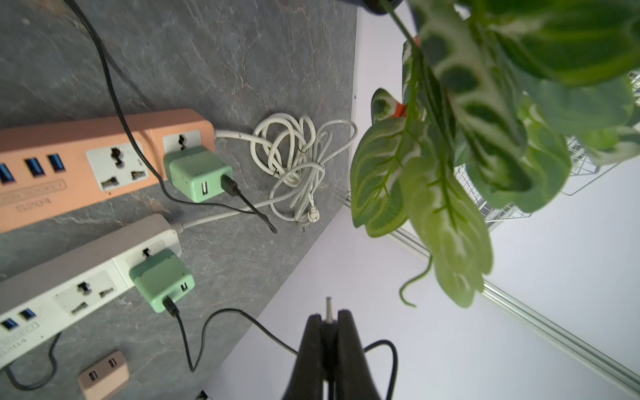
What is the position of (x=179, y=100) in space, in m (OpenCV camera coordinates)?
(-0.139, -0.088, 0.217)

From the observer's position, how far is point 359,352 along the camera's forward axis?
0.232 ft

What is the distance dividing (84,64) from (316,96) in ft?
0.962

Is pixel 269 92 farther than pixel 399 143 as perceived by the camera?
Yes

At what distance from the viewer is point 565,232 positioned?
1.536ft

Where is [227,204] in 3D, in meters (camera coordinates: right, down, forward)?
(-0.143, 0.010, 0.337)

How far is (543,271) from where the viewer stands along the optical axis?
0.562 m

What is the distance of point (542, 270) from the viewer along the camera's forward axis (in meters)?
0.559

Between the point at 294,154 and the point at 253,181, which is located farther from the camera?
the point at 294,154

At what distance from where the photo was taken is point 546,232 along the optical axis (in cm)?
49.2

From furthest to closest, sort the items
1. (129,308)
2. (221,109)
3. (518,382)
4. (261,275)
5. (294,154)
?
(518,382), (261,275), (294,154), (129,308), (221,109)

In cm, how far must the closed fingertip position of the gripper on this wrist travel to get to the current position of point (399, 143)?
8.3

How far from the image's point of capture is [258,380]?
0.636m

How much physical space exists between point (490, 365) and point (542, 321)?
0.201m

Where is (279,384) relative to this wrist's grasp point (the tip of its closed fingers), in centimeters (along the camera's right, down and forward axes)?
(-12.3, 44.5, 53.6)

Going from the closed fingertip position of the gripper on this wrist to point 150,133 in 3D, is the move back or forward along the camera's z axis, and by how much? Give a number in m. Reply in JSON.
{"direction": "forward", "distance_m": 0.088}

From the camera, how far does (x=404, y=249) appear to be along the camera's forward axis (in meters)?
0.815

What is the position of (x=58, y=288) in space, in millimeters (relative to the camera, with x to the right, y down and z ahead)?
(-214, 69, 181)

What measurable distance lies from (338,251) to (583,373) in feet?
2.443

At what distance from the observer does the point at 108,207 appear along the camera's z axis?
0.211 meters

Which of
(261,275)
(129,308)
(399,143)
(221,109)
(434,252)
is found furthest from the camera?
(261,275)

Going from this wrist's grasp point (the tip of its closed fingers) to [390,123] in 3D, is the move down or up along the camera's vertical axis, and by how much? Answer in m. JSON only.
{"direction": "up", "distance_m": 0.085}

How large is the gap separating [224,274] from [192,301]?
0.199 feet

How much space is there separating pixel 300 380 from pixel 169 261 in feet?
0.775

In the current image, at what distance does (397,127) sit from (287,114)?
0.905 feet

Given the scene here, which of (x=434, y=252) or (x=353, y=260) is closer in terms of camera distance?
(x=434, y=252)

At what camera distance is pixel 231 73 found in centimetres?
24.8
